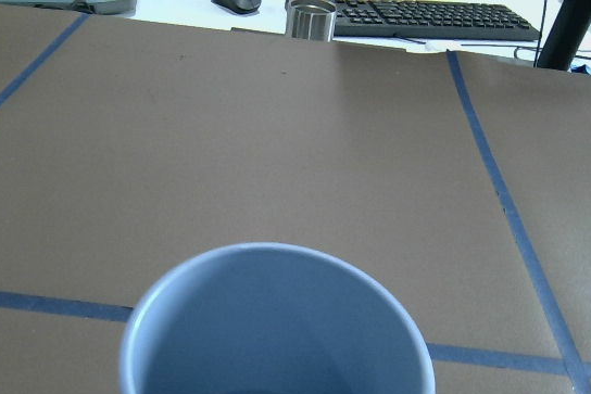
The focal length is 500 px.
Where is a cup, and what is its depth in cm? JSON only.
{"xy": [278, 375], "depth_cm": 18.8}
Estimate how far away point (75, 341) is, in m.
0.25
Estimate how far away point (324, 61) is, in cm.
51.5
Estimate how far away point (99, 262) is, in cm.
28.8
